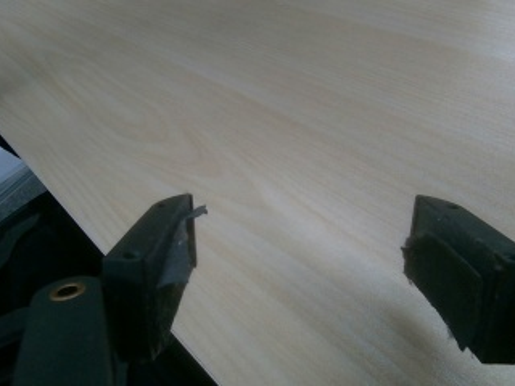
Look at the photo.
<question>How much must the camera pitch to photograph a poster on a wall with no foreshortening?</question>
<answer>~54°</answer>
